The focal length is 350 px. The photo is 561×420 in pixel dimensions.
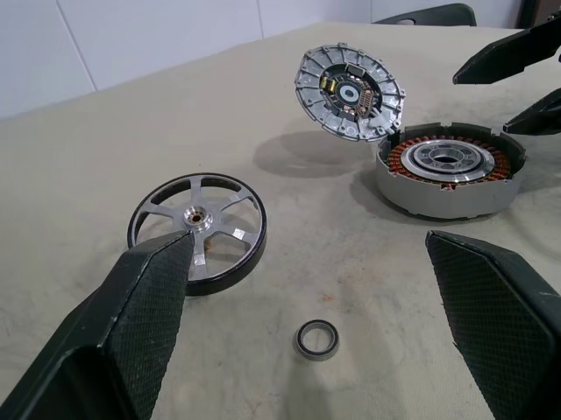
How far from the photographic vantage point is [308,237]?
227 millimetres

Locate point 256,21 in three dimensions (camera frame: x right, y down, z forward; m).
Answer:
(-0.055, -0.427, 0.771)

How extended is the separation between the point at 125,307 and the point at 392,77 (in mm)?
269

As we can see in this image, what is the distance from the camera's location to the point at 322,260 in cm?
20.9

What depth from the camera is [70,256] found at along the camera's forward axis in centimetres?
24.4

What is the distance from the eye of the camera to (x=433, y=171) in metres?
0.228

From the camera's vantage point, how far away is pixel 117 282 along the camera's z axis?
68 mm

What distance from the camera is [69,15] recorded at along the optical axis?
0.551 metres

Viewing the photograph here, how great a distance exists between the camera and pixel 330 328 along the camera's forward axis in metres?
0.171

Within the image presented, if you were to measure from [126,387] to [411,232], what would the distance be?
190 mm

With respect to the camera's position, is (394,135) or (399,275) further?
(394,135)

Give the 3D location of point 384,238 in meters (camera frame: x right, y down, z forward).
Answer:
(0.064, 0.017, 0.216)

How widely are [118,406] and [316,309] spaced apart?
130mm

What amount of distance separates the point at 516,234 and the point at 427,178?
0.195 feet

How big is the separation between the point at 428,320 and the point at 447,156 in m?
0.130

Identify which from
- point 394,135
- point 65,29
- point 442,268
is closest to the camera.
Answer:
point 442,268

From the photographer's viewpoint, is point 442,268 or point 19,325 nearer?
point 442,268

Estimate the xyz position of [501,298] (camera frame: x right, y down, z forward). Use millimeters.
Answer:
(44, 18, 69)

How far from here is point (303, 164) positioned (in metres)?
0.300

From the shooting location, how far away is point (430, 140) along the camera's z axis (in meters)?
0.260

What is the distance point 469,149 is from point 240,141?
20.8 cm

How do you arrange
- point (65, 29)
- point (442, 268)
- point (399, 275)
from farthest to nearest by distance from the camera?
1. point (65, 29)
2. point (399, 275)
3. point (442, 268)
